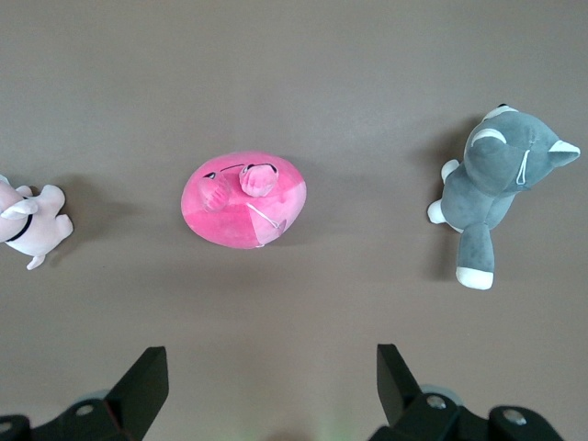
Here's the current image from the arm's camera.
### For alignment with the toy seen at (243, 197), how should the TCP move sideways and vertically in the tool frame in centimeters? Leave out the unit. Count right and up as positive.
[-5.6, 5.5]

### how far forward must the claw go to be level with the toy seen at (243, 197)
Report lengths in centimeters. Leave out the unit.
31.8

